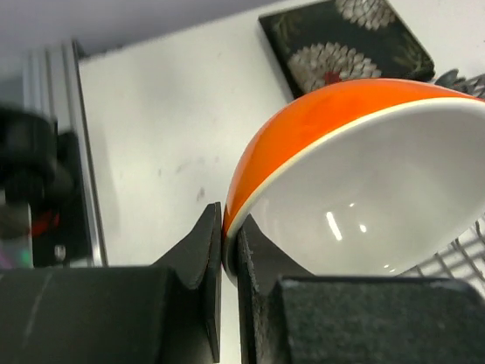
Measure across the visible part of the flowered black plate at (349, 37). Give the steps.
Real size: about 20.9 cm
Opposite edges: (274, 50), (411, 33)
Size in pixels = sqrt((411 - 274)^2 + (50 - 33)^2) = 138 px
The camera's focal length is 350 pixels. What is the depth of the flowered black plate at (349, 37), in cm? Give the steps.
Depth = focal length * real size / size in pixels = 350 * 20.9 / 138 = 53.0 cm
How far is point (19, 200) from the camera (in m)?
0.377
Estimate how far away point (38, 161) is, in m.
0.356
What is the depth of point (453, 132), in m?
0.128
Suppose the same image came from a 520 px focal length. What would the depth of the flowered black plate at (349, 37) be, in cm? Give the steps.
Depth = focal length * real size / size in pixels = 520 * 20.9 / 138 = 78.8 cm
